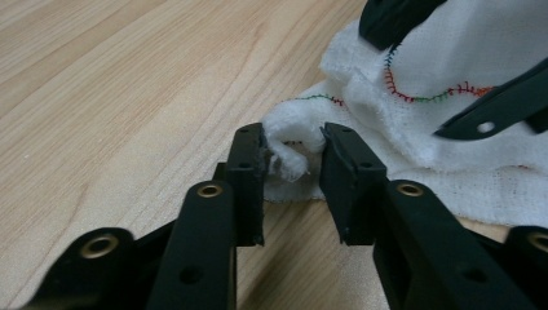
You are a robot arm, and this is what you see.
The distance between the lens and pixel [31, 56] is 134 mm.
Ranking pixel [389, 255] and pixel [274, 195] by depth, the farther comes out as pixel [274, 195].
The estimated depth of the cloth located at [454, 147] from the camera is 103 mm.
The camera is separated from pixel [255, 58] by 138 mm.
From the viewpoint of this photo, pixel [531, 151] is 109 mm away.
